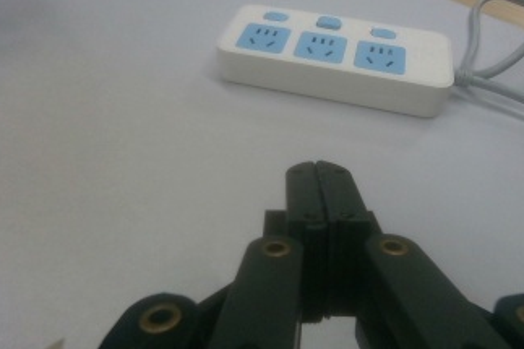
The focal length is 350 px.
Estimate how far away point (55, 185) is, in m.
0.20
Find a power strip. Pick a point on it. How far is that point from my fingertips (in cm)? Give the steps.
Where the fingertips would meet: at (310, 194), depth ≈ 11.2 cm
Power strip: at (373, 65), depth ≈ 23.7 cm
Ahead = object depth - fingertip depth = 23.7 - 11.2 = 12.5 cm
Right of the fingertips ≈ 5.3 cm
Down from the fingertips ≈ -7.7 cm
Distance = √(ahead² + right² + down²) = √(12.5² + 5.3² + (-7.7)²) = 15.6 cm
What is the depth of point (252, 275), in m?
0.06
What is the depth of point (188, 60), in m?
0.28
